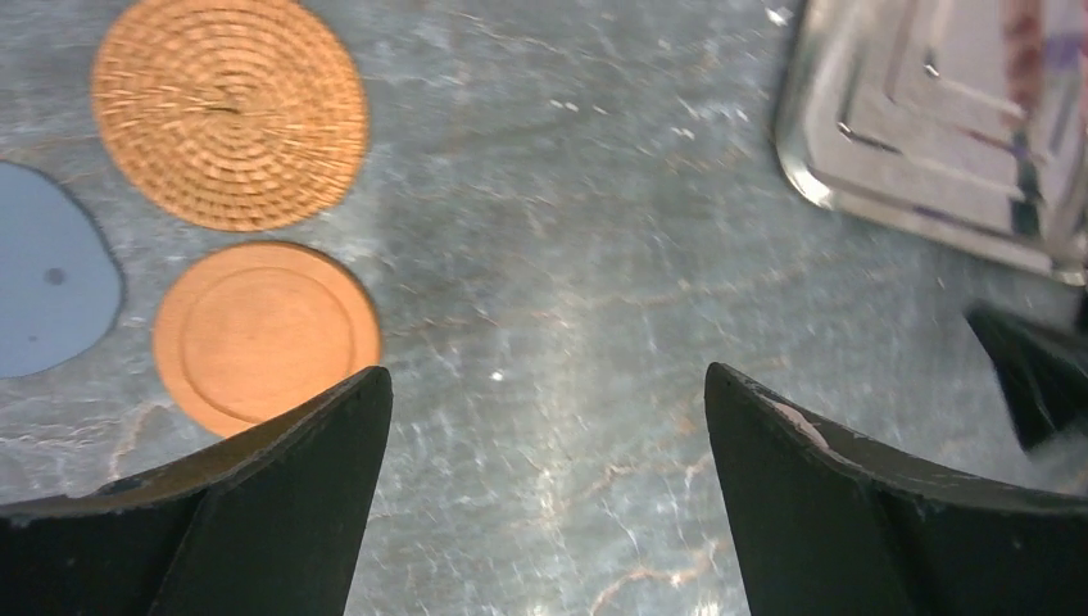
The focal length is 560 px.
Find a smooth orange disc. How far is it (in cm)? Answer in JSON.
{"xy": [266, 334], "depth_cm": 23.8}
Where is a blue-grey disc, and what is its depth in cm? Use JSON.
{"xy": [45, 290], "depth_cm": 21.8}
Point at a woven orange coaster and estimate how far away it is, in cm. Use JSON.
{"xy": [231, 111], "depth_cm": 22.1}
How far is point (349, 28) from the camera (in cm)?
23.2
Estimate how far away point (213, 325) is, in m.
0.232
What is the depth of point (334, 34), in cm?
23.0
